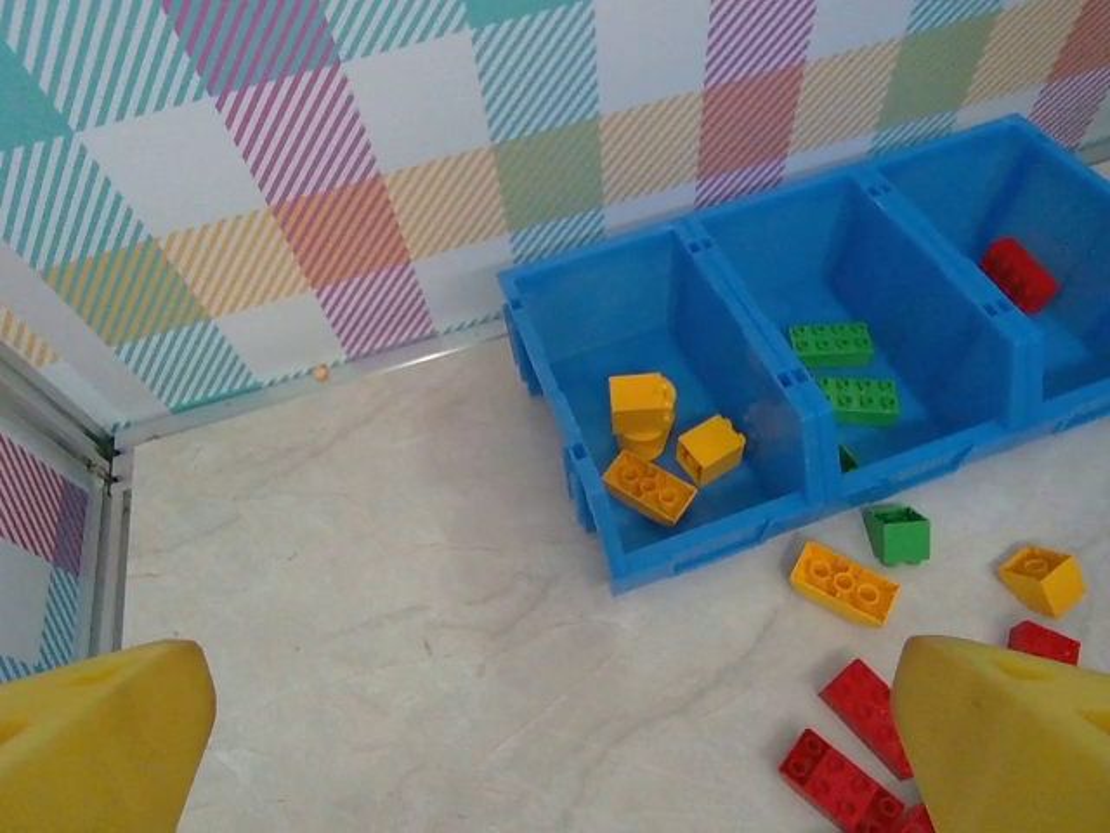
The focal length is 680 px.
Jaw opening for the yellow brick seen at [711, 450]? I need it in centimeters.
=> 4.8
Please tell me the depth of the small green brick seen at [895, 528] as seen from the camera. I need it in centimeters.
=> 46.2
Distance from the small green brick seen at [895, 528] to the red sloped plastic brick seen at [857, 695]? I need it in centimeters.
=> 11.6
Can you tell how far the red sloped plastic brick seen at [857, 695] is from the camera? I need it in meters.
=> 0.417
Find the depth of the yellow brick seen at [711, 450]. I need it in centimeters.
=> 50.4
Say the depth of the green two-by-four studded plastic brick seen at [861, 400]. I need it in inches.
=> 20.8
